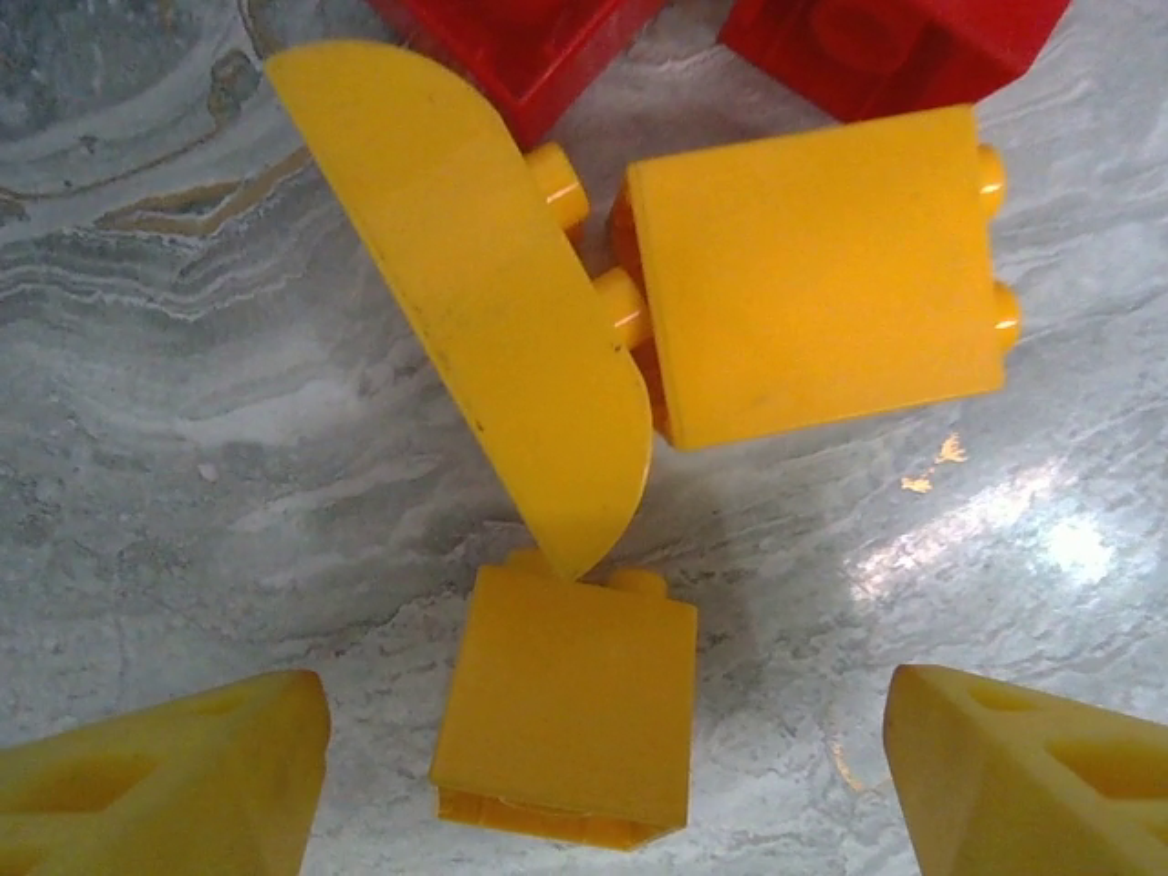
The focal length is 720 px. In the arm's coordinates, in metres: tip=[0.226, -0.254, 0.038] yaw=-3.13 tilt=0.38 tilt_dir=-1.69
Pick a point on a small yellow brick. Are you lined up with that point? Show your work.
Small yellow brick: at (568, 701)
Going straight down, the gripper lands at: (602, 706)
Gap right in the picture ≈ -0.005 m
Gap up in the picture ≈ 0.000 m
Picture right, in the arm's axes = (cos(yaw), sin(yaw)) = (cos(-3.13), sin(-3.13)) = (-1.000, -0.012)
Picture up, in the arm's axes = (-sin(yaw), cos(yaw)) = (0.012, -1.000)
Move = gap right × picture right + gap up × picture up = -0.005 × (-1.000, -0.012) + 0.000 × (0.012, -1.000) = (0.005, 0.000) m
Target = tip + move = (0.226, -0.254) + (0.005, 0.000) = (0.231, -0.254) m
Distance to move = √(0.005² + 0.000²) = 0.005 m
Lined up (within 0.02 m)? 0.005 < 0.02, so yes
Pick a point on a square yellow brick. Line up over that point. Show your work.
Square yellow brick: at (813, 274)
Going straight down, the gripper lands at: (602, 706)
Gap right in the picture ≈ 0.022 m
Gap up in the picture ≈ 0.054 m
Picture right, in the arm's axes = (cos(yaw), sin(yaw)) = (cos(-3.13), sin(-3.13)) = (-1.000, -0.012)
Picture up, in the arm's axes = (-sin(yaw), cos(yaw)) = (0.012, -1.000)
Move = gap right × picture right + gap up × picture up = 0.022 × (-1.000, -0.012) + 0.054 × (0.012, -1.000) = (-0.021, -0.054) m
Target = tip + move = (0.226, -0.254) + (-0.021, -0.054) = (0.205, -0.308) m
Distance to move = √((-0.021)² + (-0.054)²) = 0.058 m
Already lined up (within 0.02 m)? 0.058 ≥ 0.02, so no
